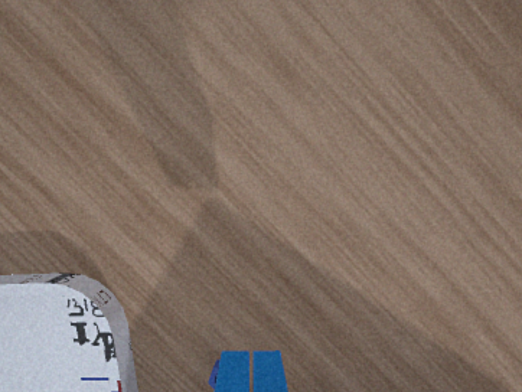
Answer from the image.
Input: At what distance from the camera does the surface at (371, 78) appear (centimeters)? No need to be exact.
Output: I'd estimate 14 cm.
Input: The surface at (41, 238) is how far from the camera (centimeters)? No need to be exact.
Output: Roughly 15 cm from the viewpoint.
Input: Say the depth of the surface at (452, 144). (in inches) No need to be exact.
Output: The camera is 5 in from the surface at (452, 144).
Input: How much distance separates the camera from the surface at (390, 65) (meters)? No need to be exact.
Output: The surface at (390, 65) sits about 0.14 m away.
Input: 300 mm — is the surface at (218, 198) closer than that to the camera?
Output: yes
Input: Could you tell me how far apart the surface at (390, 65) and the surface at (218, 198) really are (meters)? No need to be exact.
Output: That's roughly 0.07 m.
